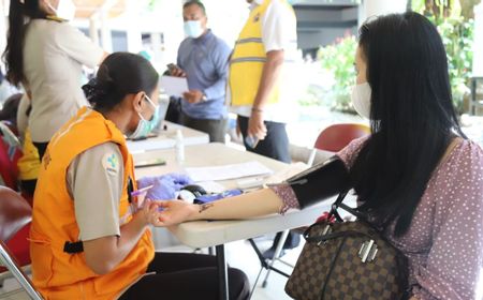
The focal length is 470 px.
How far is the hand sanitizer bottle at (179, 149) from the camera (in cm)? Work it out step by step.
Endpoints: (179, 129), (180, 164)
Real size: about 16.2 cm
Apparent size = sqrt((180 - 179)^2 + (164 - 129)^2) = 35 px
Depth = focal length * real size / apparent size = 470 * 16.2 / 35 = 217.5 cm
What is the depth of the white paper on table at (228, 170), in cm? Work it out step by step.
Endpoints: (188, 175), (267, 168)
Real size: about 30.6 cm
Apparent size = sqrt((267 - 188)^2 + (175 - 168)^2) = 79 px
Depth = focal length * real size / apparent size = 470 * 30.6 / 79 = 182.1 cm
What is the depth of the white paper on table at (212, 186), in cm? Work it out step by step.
Endpoints: (195, 183), (225, 189)
Real size: about 10.6 cm
Apparent size = sqrt((225 - 195)^2 + (189 - 183)^2) = 31 px
Depth = focal length * real size / apparent size = 470 * 10.6 / 31 = 160.7 cm
